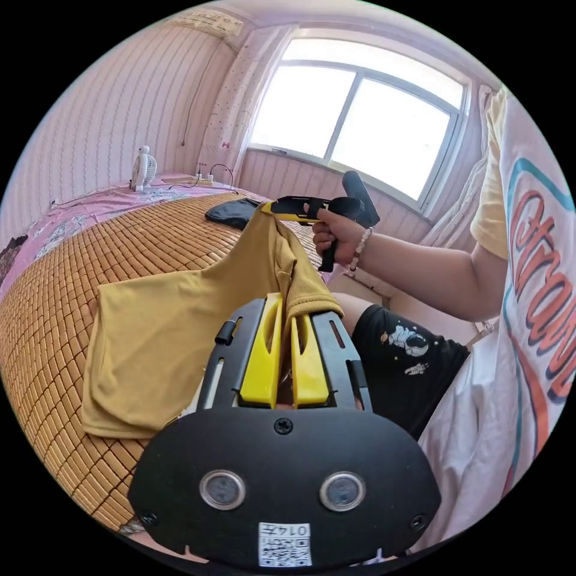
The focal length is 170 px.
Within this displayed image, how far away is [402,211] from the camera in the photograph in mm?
1507

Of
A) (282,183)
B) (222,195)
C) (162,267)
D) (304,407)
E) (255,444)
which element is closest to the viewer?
(255,444)

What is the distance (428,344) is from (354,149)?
232.5 cm

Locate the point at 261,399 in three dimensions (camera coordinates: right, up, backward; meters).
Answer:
(-0.011, -0.043, -0.060)

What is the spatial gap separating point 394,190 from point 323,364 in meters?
2.327

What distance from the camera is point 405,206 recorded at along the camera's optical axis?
146.7 cm

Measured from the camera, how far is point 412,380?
0.821 ft

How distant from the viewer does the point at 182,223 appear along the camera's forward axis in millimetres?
672

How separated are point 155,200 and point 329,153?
77.57 inches

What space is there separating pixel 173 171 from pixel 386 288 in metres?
3.423

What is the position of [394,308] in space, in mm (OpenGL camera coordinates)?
(1343, -187, -1913)

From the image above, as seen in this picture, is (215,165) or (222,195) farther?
(215,165)

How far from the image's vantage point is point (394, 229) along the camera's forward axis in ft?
5.334

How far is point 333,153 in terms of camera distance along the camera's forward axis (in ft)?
5.401

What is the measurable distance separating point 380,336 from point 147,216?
1.109 m

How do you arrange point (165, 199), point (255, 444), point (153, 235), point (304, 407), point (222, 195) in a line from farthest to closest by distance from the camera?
point (222, 195) → point (165, 199) → point (153, 235) → point (304, 407) → point (255, 444)

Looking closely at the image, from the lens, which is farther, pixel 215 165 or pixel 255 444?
pixel 215 165

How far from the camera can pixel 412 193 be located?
4.956 ft

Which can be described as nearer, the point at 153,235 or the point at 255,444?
the point at 255,444

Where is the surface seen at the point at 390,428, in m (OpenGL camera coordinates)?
(0.036, -0.048, -0.042)

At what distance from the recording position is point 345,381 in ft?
0.213

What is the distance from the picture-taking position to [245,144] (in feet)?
5.480

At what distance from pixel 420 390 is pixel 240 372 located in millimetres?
341
